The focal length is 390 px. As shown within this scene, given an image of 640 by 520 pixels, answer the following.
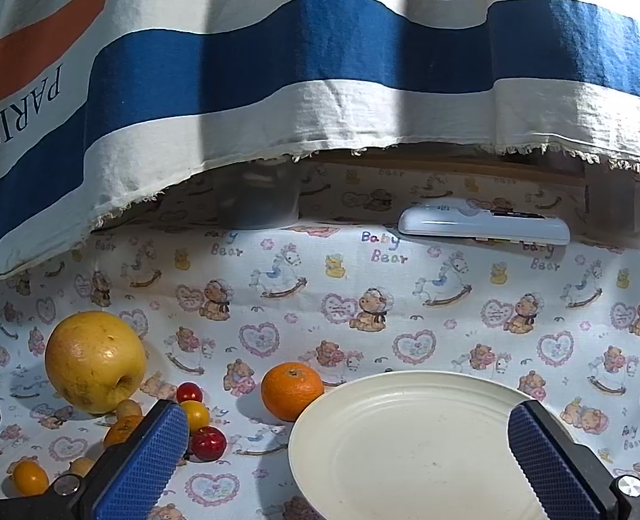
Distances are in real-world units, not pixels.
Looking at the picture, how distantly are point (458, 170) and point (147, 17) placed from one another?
1.142 ft

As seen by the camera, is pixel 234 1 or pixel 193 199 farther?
pixel 193 199

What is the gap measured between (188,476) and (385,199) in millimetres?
312

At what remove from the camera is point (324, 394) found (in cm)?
28.0

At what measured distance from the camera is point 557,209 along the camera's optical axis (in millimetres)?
370

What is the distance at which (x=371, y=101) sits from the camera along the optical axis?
244 mm

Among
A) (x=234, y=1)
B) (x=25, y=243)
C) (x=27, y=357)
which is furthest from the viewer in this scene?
(x=27, y=357)

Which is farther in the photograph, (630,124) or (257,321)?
(257,321)

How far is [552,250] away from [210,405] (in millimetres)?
319

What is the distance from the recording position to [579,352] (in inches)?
11.03

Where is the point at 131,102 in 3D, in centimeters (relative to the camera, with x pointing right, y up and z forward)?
(-11.7, 9.9, 20.6)

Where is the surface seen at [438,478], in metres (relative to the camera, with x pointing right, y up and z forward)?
(0.075, -0.139, 0.210)

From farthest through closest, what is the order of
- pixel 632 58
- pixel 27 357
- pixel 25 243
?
pixel 27 357
pixel 25 243
pixel 632 58

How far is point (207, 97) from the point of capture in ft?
0.85

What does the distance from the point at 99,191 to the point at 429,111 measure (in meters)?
0.27

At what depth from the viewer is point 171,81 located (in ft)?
0.74

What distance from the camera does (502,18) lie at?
0.22m

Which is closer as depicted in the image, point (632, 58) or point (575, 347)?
point (632, 58)

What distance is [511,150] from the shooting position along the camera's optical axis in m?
0.24

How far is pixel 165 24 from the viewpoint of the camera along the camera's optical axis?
21.2 cm

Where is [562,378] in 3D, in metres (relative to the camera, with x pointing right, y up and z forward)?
(0.216, -0.103, 0.284)

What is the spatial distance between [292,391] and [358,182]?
9.22 inches

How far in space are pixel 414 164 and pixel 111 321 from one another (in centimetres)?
34.7
